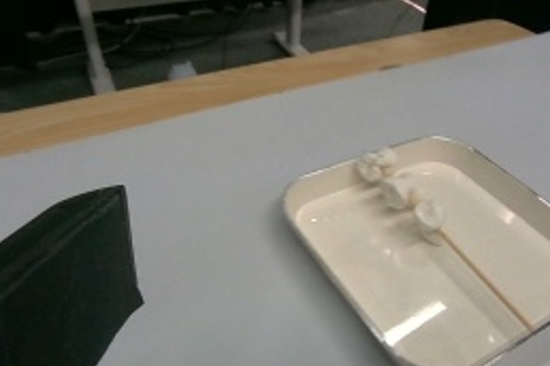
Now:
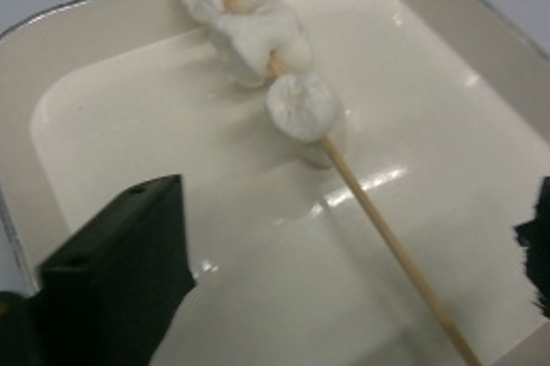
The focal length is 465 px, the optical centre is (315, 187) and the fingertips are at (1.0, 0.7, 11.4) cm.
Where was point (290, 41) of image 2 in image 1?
[416, 188]
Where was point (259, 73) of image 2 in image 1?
[405, 202]
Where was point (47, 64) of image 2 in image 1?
[302, 197]
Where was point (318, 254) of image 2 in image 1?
[441, 283]
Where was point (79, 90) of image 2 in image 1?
[313, 209]
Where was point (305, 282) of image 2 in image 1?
[437, 293]
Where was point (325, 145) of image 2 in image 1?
[440, 233]
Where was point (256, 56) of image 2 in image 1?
[404, 194]
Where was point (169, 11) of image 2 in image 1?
[350, 176]
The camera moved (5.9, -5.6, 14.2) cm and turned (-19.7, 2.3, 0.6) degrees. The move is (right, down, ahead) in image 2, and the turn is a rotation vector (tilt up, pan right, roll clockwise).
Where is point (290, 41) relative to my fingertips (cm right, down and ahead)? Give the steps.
Same point in image 1: (416, 188)
Lens distortion: small
Corrected for the turn = (416, 188) rotated by (19.7, -2.3, -0.6) degrees = (401, 21)
Disparity in x = 401 − 290 = 111 px
Pixels from centre = 401 − 315 = 86 px
Depth = (focal length × move right − pixels from centre × move ahead) ÷ disparity = (465 × 5.9 − 86 × 14.2) ÷ 111 = (2743.5 − 1221.2) ÷ 111 = 1522.3 ÷ 111 = 13.7 cm
Right of the camera = (x − centre x) × depth ÷ focal length = (290 − 315) × 13.7 ÷ 465 = -0.7 cm
Down from the camera = (y − centre y) × depth ÷ focal length = (41 − 187) × 13.7 ÷ 465 = -4.3 cm
Offset = (right, down, depth) − fingertips = (-0.7, -4.3, 13.7) − (1.0, 0.7, 11.4) = (-1.7, -5.0, 2.3) cm
If I closed now, would that point be between the fingertips? no
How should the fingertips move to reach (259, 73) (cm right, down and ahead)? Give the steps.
Same point in image 1: (405, 202)
Lens distortion: small
Corrected for the turn = (405, 202) rotated by (19.7, -2.3, -0.6) degrees = (389, 37)
Disparity in x = 389 − 259 = 130 px
Pixels from centre = 389 − 315 = 74 px
Depth = (focal length × move right − pixels from centre × move ahead) ÷ disparity = (465 × 5.9 − 74 × 14.2) ÷ 130 = (2743.5 − 1050.8) ÷ 130 = 1692.7 ÷ 130 = 13.0 cm
Right of the camera = (x − centre x) × depth ÷ focal length = (259 − 315) × 13.0 ÷ 465 = -1.6 cm
Down from the camera = (y − centre y) × depth ÷ focal length = (73 − 187) × 13.0 ÷ 465 = -3.2 cm
Offset = (right, down, depth) − fingertips = (-1.6, -3.2, 13.0) − (1.0, 0.7, 11.4) = (-2.6, -3.9, 1.6) cm
If I closed now, would that point be between the fingertips? no
